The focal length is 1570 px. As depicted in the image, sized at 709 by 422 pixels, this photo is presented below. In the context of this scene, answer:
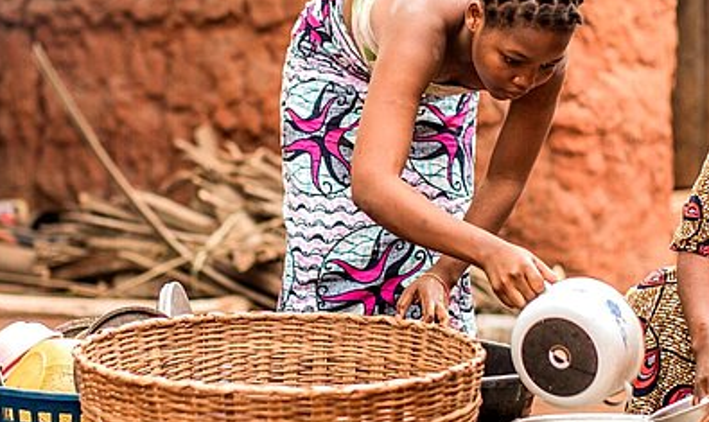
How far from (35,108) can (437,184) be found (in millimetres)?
4406

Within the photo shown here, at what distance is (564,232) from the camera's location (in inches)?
241

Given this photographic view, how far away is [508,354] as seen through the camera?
11.4 feet

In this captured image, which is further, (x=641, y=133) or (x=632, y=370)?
(x=641, y=133)

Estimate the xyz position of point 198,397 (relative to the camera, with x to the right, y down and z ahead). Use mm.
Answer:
(-258, 308, 2579)

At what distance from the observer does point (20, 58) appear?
756cm

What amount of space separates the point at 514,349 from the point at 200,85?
4.21m

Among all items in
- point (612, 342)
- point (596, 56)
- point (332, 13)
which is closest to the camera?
point (612, 342)

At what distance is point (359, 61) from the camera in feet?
11.1

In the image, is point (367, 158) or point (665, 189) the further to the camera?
point (665, 189)

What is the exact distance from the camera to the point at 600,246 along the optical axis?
6.16m

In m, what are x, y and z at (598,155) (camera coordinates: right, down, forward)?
(0.95, -0.22, 6.14)

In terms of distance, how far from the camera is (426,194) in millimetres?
3486

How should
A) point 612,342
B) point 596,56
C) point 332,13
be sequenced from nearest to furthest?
1. point 612,342
2. point 332,13
3. point 596,56

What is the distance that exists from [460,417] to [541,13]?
74cm

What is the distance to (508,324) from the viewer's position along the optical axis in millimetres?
5864

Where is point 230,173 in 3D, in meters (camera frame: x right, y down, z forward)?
(-0.53, -0.16, 6.76)

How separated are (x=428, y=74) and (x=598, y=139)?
322 centimetres

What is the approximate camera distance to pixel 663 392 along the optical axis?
3.42 metres

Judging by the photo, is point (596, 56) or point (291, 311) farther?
point (596, 56)

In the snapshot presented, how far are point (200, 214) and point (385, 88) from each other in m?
3.93

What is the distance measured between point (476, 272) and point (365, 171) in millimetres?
3439

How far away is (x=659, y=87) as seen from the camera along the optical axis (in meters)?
6.34
